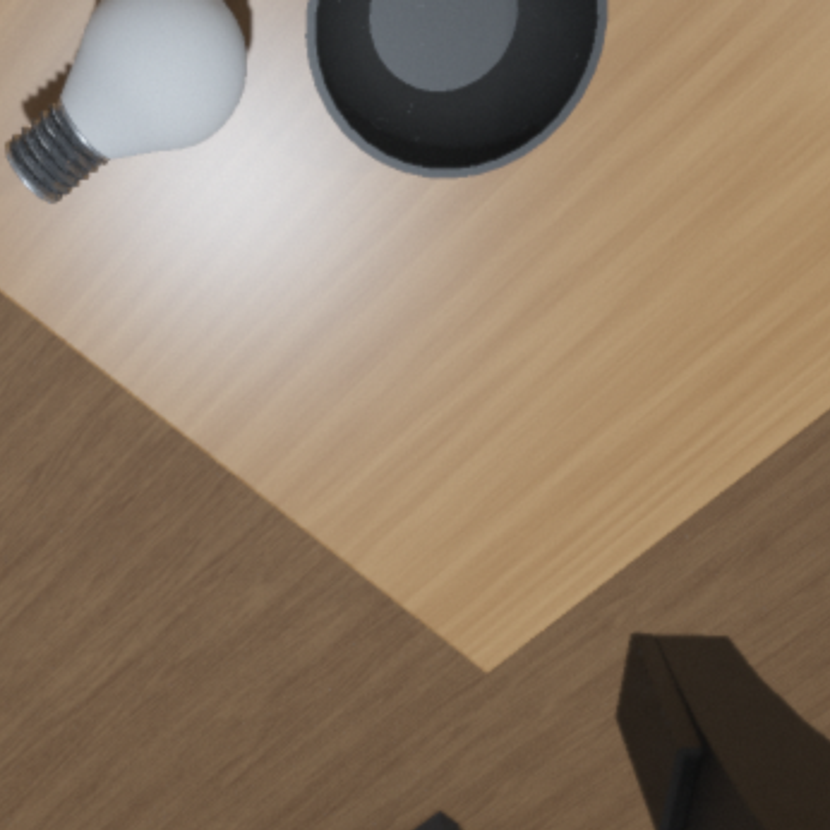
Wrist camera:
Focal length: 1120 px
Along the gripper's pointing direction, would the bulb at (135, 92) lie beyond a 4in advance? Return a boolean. true
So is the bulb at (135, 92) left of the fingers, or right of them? left
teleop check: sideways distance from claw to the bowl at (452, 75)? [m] 0.049m right
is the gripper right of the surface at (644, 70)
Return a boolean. false
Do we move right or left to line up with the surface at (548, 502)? right
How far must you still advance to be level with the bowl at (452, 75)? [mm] 307mm
